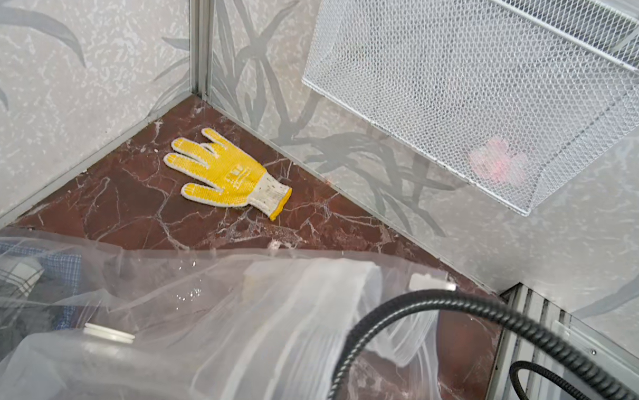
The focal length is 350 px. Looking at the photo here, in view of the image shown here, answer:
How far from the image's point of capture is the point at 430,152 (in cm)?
50.1

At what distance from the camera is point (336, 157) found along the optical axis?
28.60 inches

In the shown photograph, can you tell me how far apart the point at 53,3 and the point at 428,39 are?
1.598 feet

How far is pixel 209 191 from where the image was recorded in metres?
0.596

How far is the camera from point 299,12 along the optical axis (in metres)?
0.605

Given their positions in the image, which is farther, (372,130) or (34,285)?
(372,130)

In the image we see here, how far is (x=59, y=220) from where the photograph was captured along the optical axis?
1.599ft

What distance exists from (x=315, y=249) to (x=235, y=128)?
290 mm

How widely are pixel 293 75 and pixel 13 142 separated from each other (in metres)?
0.461

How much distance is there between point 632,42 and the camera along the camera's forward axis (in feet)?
1.384

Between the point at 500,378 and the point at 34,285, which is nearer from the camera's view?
the point at 34,285

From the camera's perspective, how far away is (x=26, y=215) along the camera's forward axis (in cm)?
47.6

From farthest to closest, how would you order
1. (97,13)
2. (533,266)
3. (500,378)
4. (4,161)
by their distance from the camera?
(533,266) > (500,378) > (97,13) > (4,161)

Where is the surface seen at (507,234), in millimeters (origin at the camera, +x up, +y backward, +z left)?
(-59, -644, -308)

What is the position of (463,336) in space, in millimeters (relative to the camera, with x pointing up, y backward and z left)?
(-206, -588, -224)

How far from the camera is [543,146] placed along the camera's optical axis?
0.510m

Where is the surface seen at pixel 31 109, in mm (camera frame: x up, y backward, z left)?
(122, -463, 411)

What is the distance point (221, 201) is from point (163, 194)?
0.323 feet

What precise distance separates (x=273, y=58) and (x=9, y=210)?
0.499 metres

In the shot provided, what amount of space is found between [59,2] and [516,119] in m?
0.609

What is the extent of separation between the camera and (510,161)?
504 mm

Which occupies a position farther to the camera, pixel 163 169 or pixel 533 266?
pixel 533 266

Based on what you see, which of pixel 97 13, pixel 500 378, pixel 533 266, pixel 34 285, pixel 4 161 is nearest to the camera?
pixel 34 285
